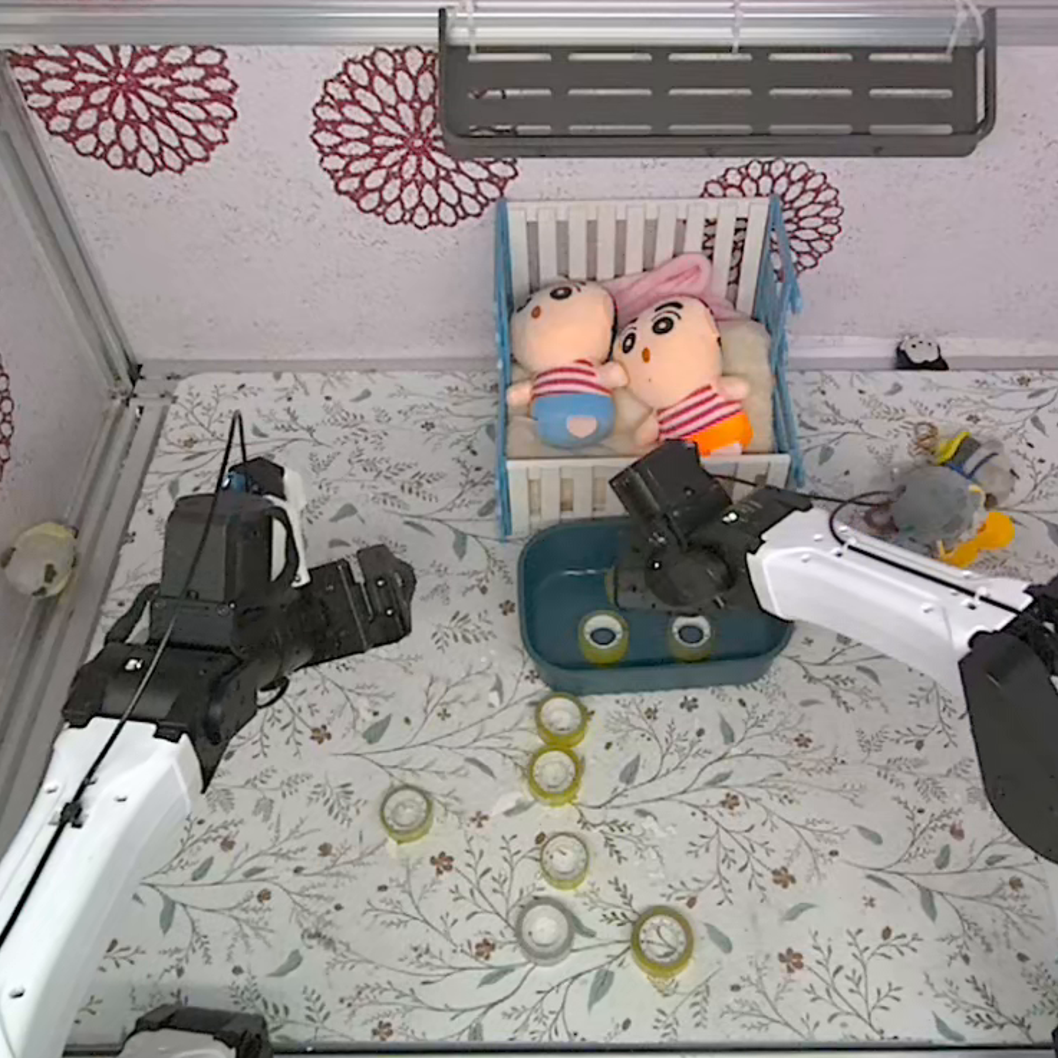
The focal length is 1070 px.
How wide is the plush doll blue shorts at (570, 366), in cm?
11.0
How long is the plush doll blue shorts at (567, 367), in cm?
17.6
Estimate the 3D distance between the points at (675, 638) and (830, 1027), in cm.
34.2
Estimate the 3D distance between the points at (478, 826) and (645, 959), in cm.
17.5
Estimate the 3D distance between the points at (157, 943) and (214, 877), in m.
0.062
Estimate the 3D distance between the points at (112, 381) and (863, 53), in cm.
90.0
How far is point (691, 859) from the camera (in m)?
0.887
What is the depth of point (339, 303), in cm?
121.0
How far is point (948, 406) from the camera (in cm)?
120.9
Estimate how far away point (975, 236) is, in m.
1.161
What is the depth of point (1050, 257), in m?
1.181
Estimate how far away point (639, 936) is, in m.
0.831
